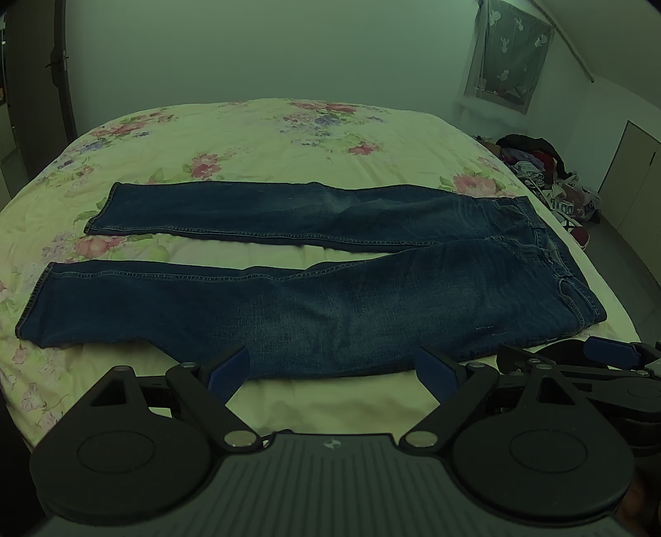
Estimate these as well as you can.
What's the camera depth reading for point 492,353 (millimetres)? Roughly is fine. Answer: 404
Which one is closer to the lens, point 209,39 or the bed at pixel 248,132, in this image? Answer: bed at pixel 248,132
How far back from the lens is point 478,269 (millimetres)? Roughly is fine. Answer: 511
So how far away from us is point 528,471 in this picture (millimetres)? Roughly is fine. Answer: 44
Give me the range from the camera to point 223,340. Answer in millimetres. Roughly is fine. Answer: 383
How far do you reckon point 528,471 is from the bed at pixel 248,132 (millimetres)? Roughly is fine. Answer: 990
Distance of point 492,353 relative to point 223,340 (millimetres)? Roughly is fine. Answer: 382
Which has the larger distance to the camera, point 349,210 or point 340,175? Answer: point 340,175
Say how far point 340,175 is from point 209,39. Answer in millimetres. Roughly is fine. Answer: 1847
